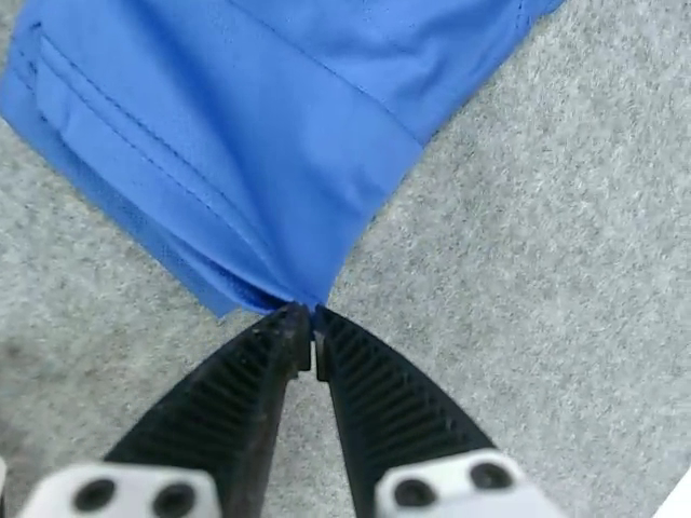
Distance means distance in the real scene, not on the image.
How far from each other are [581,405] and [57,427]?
0.923ft

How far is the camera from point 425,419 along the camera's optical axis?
0.093 m

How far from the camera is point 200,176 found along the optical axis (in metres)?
0.161

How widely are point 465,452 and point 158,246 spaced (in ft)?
0.401

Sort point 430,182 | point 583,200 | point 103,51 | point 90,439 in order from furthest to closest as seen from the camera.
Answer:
point 583,200 → point 430,182 → point 90,439 → point 103,51

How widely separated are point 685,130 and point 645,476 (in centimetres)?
25.3

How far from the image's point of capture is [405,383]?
10.3 centimetres

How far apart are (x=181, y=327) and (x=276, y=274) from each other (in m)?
0.042

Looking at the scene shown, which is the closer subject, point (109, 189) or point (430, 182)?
point (109, 189)

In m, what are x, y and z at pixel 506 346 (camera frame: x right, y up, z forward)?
(0.088, -0.050, 0.259)

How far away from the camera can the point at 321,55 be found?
0.170m

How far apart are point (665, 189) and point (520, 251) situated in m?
0.109

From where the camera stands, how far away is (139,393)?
0.183 meters

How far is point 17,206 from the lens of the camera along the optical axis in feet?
0.501

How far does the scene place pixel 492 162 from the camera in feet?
0.727

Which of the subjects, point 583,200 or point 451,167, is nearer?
point 451,167

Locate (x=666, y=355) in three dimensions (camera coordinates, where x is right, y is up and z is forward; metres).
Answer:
(0.216, -0.068, 0.326)

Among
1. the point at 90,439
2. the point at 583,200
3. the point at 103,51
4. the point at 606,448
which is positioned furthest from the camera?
the point at 606,448

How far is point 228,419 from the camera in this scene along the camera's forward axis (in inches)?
3.60

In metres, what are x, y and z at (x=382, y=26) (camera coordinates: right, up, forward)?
(0.015, 0.079, 0.172)

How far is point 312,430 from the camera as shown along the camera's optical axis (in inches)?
8.73

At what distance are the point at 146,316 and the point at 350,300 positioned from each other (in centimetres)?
8.2
